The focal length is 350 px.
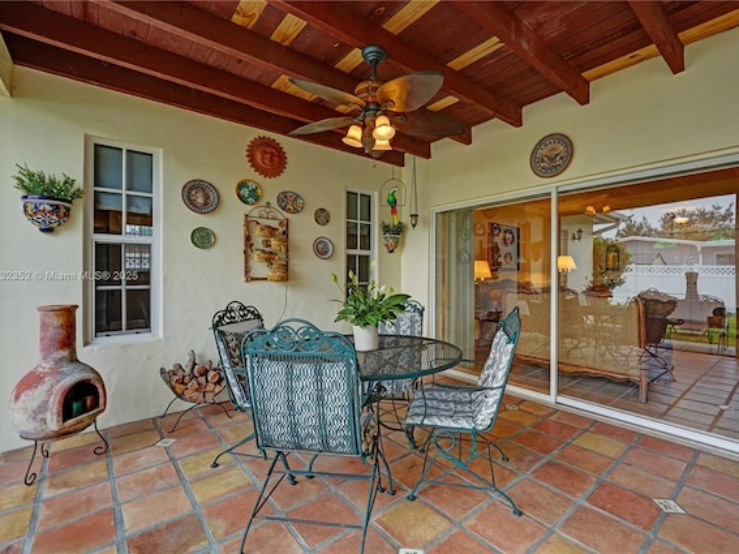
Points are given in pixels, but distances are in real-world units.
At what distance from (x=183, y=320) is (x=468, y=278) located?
3189 mm

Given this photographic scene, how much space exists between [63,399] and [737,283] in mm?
4953

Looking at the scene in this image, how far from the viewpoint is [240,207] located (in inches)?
142

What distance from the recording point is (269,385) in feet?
5.55

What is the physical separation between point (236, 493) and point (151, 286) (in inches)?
79.9

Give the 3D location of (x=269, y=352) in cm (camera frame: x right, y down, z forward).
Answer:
(-46, 35, 166)

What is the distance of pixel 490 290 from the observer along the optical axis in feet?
14.1

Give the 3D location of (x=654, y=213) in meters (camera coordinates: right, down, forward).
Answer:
(2.67, -0.60, 3.16)

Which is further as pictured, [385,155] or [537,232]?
[385,155]

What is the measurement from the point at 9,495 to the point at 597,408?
423 centimetres

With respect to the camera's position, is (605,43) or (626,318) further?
(626,318)

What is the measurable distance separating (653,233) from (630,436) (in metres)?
1.85

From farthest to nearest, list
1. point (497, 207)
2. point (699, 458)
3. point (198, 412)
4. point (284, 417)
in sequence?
1. point (497, 207)
2. point (198, 412)
3. point (699, 458)
4. point (284, 417)

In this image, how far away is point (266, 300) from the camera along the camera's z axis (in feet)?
12.5

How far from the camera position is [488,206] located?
4073 millimetres

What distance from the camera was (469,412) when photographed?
2.14m

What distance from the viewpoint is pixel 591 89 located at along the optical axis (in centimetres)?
304

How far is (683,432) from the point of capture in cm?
263

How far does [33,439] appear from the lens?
234 centimetres

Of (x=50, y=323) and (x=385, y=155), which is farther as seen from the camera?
(x=385, y=155)

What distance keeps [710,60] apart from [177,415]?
5.11m

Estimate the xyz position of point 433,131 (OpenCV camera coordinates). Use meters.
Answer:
(0.46, -1.03, 2.47)

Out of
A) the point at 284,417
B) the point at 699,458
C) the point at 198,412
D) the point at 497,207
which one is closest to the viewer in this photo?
the point at 284,417
